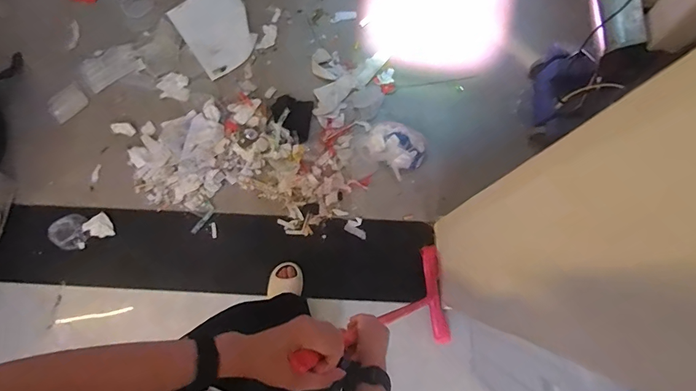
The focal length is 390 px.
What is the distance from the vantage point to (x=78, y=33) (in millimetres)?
1704

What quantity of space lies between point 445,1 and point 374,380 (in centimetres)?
162.3

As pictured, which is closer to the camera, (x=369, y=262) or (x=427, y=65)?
(x=369, y=262)

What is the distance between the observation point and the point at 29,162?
5.196 feet

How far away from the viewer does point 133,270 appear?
1520 millimetres

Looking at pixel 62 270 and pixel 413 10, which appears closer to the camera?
pixel 62 270

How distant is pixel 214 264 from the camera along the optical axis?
1.504 metres

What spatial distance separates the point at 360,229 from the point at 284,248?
0.984ft

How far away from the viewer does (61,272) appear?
4.924 feet

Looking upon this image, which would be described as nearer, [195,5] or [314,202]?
[314,202]

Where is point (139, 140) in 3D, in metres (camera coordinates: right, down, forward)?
(-0.833, -0.219, 1.581)

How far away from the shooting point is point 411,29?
1648mm

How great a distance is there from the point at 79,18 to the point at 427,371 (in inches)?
80.53

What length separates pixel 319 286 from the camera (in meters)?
1.452

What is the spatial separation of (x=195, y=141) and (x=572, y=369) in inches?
55.88

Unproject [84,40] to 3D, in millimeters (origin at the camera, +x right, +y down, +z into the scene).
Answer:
(-1131, -664, 1696)

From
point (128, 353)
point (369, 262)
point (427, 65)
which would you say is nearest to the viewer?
point (128, 353)

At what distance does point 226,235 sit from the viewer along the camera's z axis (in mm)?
1522

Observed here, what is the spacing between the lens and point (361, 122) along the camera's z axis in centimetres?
157.8

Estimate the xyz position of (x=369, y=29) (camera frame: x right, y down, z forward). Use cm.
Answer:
(9.0, -69.6, 165.2)

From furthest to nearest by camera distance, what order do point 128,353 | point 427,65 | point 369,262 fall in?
point 427,65 → point 369,262 → point 128,353

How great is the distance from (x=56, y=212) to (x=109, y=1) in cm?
93.6

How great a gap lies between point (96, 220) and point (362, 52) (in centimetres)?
123.0
